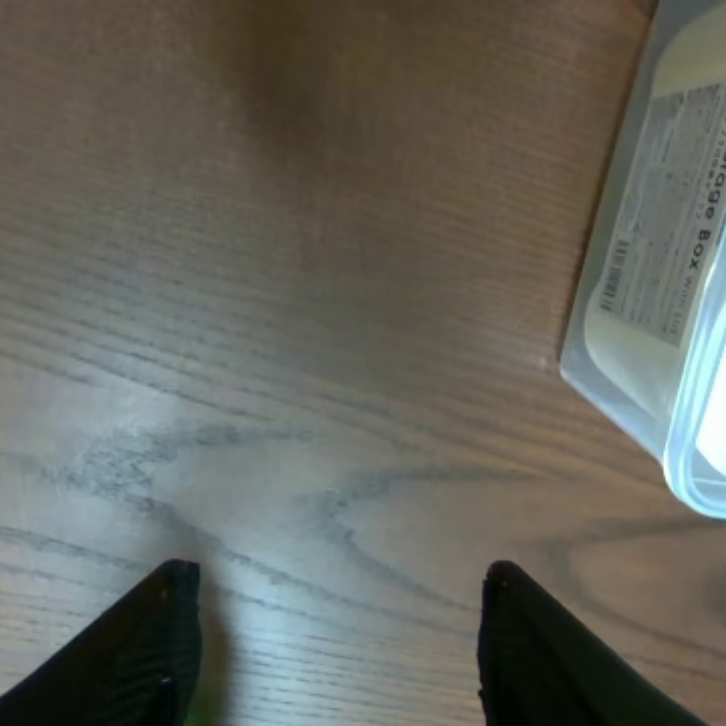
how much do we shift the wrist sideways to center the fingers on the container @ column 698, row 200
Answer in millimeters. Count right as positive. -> 110
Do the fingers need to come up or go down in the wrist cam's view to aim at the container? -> up
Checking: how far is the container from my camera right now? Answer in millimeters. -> 193
